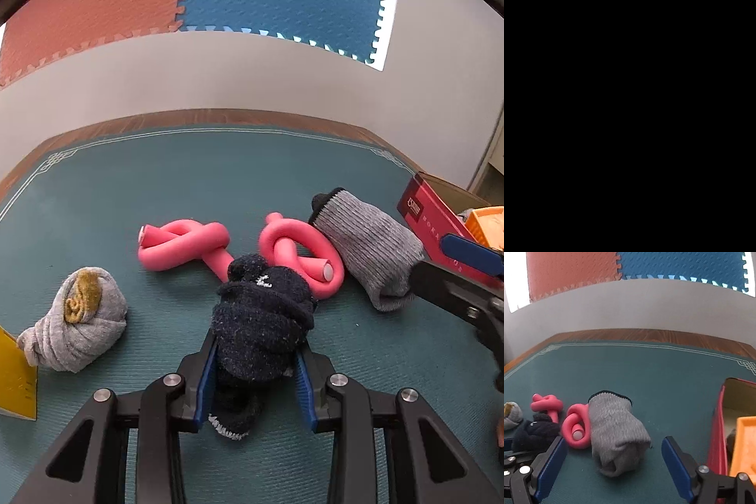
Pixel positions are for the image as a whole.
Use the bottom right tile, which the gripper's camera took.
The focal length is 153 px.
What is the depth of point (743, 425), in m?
0.088
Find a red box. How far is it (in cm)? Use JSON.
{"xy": [716, 439], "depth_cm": 12.7}
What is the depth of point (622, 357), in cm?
37.1
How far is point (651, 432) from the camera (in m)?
0.189
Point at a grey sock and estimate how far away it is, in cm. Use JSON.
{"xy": [617, 432], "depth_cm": 13.4}
